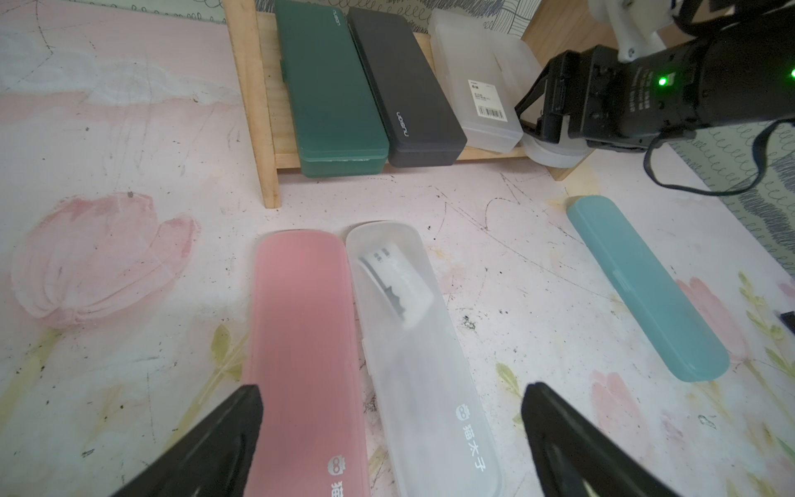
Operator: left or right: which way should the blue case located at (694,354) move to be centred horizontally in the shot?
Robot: left
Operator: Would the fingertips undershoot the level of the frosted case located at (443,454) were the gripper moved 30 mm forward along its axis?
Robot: yes
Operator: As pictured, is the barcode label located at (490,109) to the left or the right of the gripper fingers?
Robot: right
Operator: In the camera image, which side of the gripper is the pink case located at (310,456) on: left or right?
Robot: left
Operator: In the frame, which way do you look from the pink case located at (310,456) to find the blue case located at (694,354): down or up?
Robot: up
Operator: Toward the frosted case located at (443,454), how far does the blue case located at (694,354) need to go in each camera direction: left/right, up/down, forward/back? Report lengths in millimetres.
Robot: left by 271 mm; down by 37 mm; back by 81 mm
